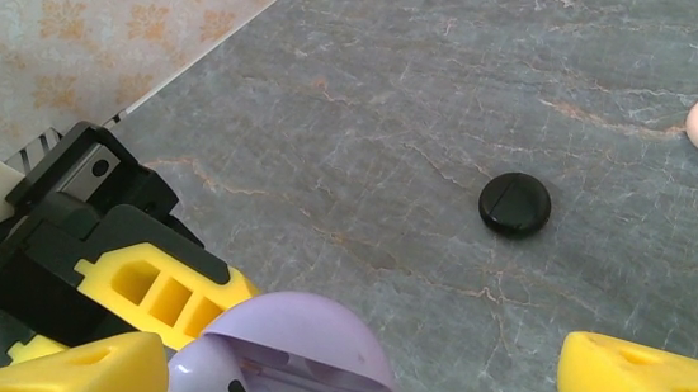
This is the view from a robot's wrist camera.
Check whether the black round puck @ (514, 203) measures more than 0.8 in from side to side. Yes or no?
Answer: Yes
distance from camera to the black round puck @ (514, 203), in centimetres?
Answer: Its depth is about 34.5 cm.
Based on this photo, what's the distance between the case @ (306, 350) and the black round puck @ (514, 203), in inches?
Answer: Close to 10.4 in.
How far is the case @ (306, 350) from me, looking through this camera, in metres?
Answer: I'd estimate 0.110 m.
